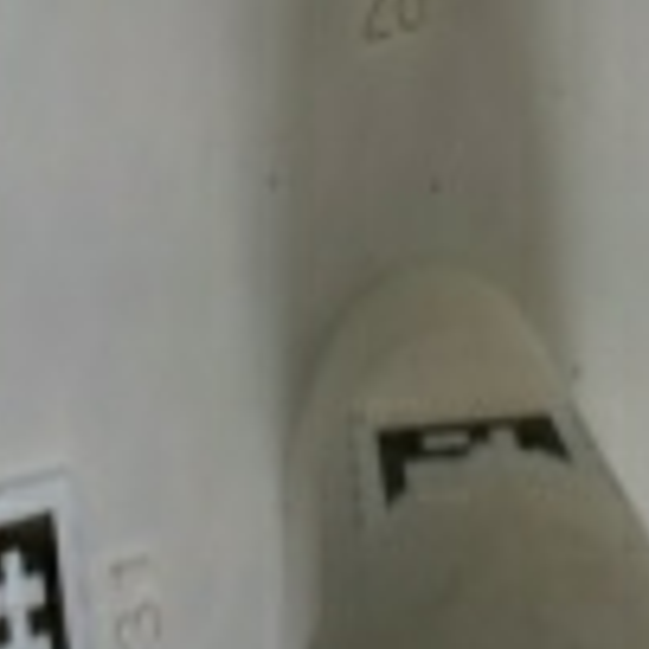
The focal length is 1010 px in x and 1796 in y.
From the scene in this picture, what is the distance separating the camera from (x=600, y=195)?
0.466 feet

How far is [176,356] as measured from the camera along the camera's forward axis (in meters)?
0.14

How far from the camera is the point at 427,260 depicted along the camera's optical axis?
0.14m

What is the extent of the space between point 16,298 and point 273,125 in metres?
0.04

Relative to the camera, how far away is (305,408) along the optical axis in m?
0.14

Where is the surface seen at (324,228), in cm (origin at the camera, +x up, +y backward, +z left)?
(0.8, -14.2, 0.0)

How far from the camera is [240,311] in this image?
5.64 inches

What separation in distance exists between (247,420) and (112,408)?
0.060ft

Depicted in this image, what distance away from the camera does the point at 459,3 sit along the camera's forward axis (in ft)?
0.45

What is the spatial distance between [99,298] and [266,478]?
2.7 cm

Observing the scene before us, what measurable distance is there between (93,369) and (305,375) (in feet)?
0.10

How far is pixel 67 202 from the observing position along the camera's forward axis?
141 millimetres

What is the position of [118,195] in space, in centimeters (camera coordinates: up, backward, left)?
(1.0, -14.1, 2.8)

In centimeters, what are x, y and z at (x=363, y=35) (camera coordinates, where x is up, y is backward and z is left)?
(2.2, -13.9, -0.5)

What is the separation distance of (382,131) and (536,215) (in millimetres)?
23

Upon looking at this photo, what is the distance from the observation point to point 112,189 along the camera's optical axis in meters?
0.14

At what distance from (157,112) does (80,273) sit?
0.053ft

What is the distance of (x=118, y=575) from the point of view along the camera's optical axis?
0.484 ft
